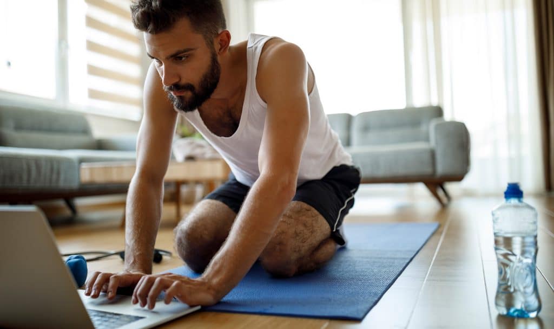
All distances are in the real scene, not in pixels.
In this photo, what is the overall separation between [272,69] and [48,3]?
3.64m

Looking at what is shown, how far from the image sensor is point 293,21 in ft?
17.9

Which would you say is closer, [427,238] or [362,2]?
[427,238]

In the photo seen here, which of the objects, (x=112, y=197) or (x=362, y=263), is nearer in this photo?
(x=362, y=263)

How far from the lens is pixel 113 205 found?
4.46m

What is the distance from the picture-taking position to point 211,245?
140 cm

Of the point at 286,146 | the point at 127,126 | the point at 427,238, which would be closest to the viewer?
the point at 286,146

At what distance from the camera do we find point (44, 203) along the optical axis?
364cm

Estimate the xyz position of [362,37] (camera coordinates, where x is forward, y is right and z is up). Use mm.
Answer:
(5184, 907, 1339)

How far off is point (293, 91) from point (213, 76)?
233 mm

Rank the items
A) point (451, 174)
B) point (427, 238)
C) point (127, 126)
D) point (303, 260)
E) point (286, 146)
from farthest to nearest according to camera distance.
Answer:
point (127, 126)
point (451, 174)
point (427, 238)
point (303, 260)
point (286, 146)

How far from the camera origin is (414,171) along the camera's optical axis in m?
3.34

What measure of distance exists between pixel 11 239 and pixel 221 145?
2.34 feet

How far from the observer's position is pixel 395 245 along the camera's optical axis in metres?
1.74

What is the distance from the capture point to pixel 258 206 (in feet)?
3.02

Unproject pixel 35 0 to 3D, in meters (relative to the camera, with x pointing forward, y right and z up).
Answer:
(3.94, -1.94, 1.32)

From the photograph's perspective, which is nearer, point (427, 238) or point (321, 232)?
point (321, 232)

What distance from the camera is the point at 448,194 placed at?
12.5 feet

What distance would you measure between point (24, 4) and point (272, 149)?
3.67m

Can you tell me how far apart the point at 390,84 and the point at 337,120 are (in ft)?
3.54

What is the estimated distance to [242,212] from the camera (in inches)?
36.9

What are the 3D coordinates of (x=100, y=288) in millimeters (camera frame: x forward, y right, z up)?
(909, -328, -229)

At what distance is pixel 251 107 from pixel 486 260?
0.79 metres
